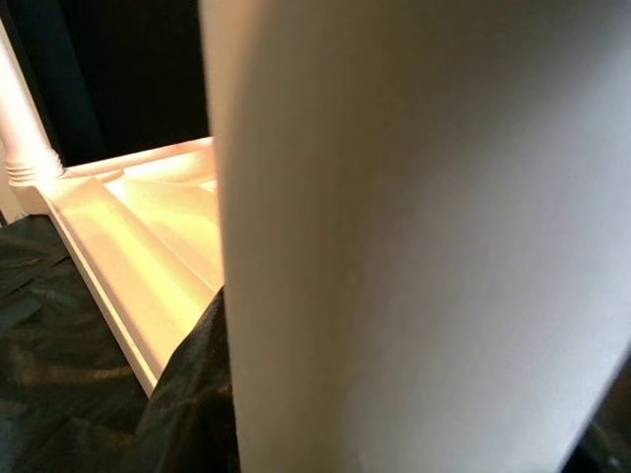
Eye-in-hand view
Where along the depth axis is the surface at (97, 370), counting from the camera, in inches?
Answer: 8.1 in
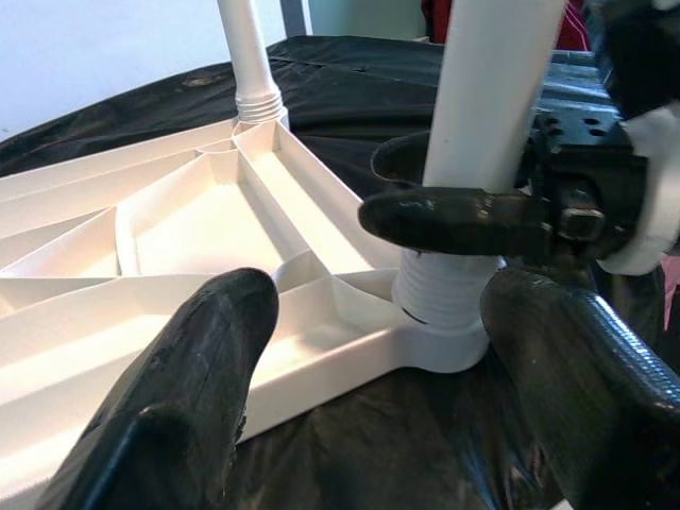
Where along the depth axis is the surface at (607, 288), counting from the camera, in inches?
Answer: 10.2 in
